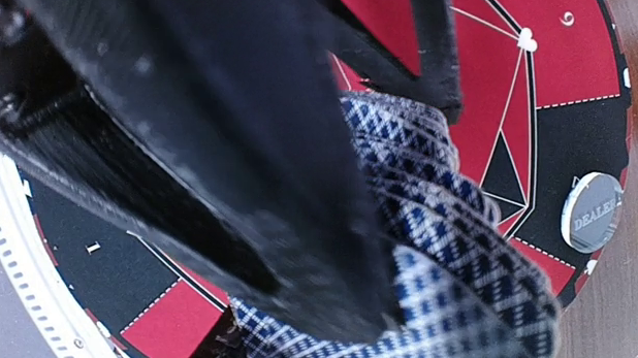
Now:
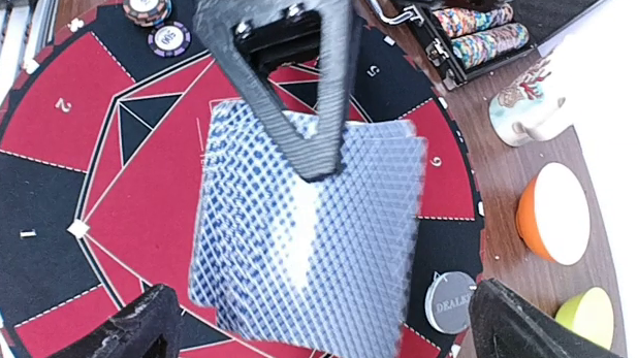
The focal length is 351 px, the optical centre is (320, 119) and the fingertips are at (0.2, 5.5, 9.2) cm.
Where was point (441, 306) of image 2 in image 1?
[580, 222]
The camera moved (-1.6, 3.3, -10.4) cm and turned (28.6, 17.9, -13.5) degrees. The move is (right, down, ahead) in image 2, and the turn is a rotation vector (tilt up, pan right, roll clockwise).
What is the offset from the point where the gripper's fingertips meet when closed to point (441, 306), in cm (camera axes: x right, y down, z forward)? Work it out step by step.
Same point in image 1: (580, 222)
Lens distortion: large, but it mostly cancels out here
Corrected for the turn = (580, 222) rotated by (-28.6, -17.9, 13.5) degrees = (440, 487)
Shift in y = 487 - 306 = 181 px
Pixels from centre = 487 - 119 = 368 px
Depth = (focal length × move down - pixels from centre × move ahead) / shift = (351 × 3.3 - 368 × (-10.4)) / 181 = (1158.3 - (-3827.2)) / 181 = 4985.5 / 181 = 27.5 cm
Right of the camera ≈ 11.0 cm
Down from the camera ≈ 17.0 cm
From the fingertips = (right, down, depth) - fingertips = (11.0, 17.0, 27.5) - (0.2, 5.5, 9.2) = (10.8, 11.5, 18.3) cm
If I closed now, would that point be between the fingertips? no
